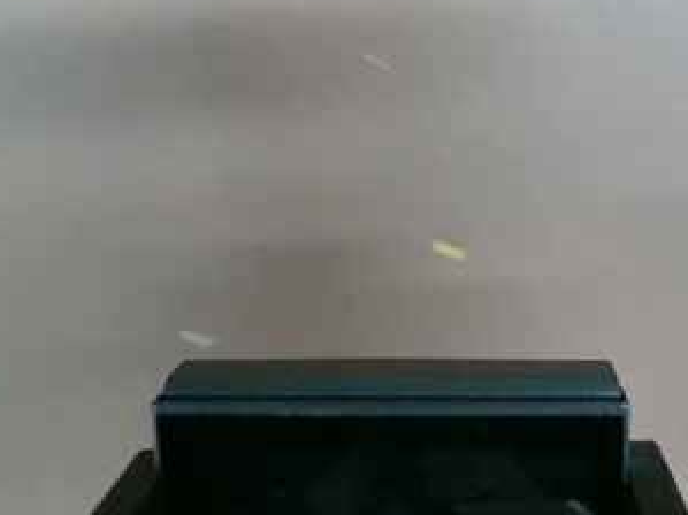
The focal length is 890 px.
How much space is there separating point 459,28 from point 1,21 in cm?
13.2

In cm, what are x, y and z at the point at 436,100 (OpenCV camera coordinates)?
(2.7, -4.6, 25.4)

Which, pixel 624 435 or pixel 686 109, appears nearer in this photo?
pixel 624 435

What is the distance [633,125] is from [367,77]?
79 millimetres

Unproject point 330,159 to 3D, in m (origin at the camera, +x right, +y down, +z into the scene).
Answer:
(-0.004, -0.029, 0.264)

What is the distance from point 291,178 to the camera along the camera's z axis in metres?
0.267

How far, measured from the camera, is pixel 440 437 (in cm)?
13.2

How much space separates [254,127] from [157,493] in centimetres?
13.7

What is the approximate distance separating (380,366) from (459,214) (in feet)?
0.415

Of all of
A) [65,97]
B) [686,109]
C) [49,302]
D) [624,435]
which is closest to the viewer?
[624,435]

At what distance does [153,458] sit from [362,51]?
0.452ft

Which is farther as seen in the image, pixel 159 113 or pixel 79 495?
pixel 79 495

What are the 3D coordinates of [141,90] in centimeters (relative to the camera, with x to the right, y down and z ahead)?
(-5.8, -4.9, 26.4)

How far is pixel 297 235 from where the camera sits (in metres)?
0.272

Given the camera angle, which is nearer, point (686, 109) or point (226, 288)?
point (686, 109)

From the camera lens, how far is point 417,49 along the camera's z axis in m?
0.251

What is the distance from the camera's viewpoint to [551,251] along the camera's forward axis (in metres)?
0.264

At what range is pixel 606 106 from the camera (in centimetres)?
24.9

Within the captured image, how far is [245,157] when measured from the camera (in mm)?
267

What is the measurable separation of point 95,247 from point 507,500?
0.594ft

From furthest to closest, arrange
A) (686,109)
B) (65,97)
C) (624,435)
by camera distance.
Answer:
1. (65,97)
2. (686,109)
3. (624,435)

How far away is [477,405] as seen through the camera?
0.432 feet

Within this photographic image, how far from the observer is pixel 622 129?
0.250 m
